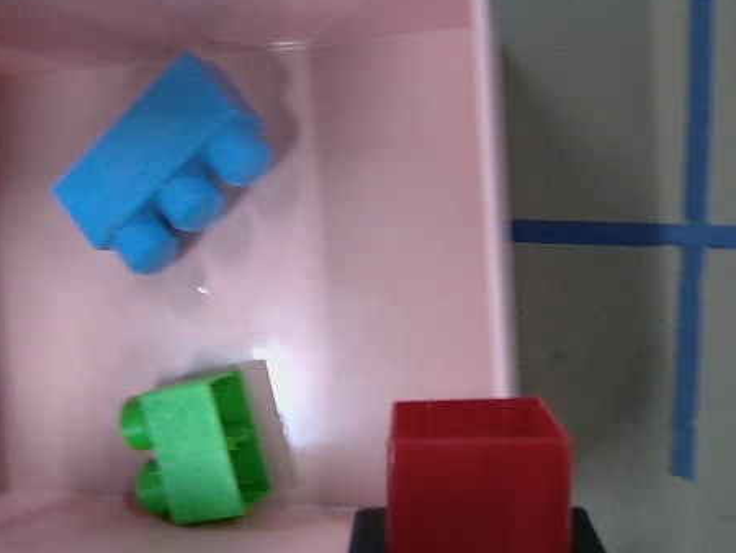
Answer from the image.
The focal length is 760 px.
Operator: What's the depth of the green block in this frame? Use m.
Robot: 0.344 m
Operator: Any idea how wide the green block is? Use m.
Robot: 0.054 m
